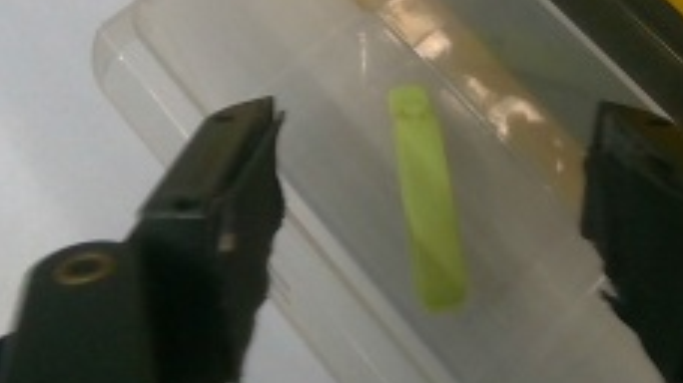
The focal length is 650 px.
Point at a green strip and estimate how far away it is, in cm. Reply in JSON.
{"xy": [429, 195], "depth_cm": 18.7}
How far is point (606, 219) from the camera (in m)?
0.096
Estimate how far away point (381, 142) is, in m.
0.228
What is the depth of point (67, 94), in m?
0.228
